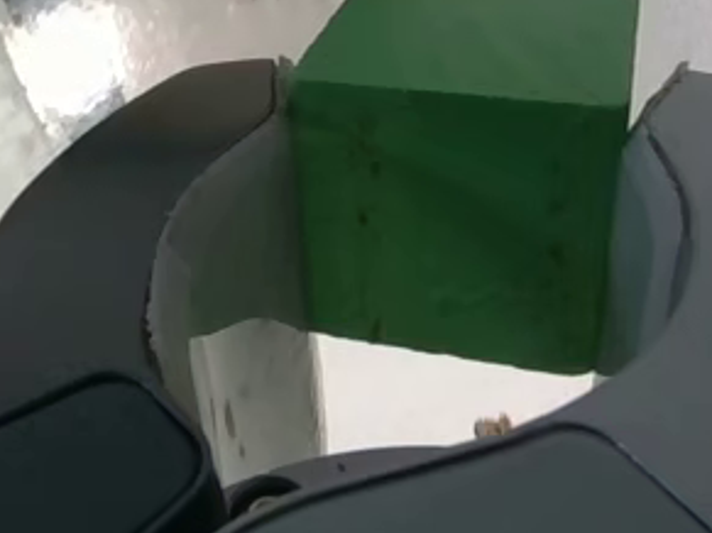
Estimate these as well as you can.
how far apart the green cube near column 468, row 174 and the spot at pixel column 365, row 138
Answer in mm.

12 millimeters

The green cube near column 468, row 174 or the spot at pixel column 422, row 370, farther from camera?

The spot at pixel column 422, row 370

ok so the spot at pixel column 644, row 40 and the spot at pixel column 466, row 289, which one is further away from the camera in this shot

The spot at pixel column 644, row 40

How far into the scene is the spot at pixel column 583, row 277, counting from the camera? Answer in mm.

110 millimeters

Checking: how far is the spot at pixel column 174, row 160 from the spot at pixel column 466, row 289? Answer in mm.

39 millimeters

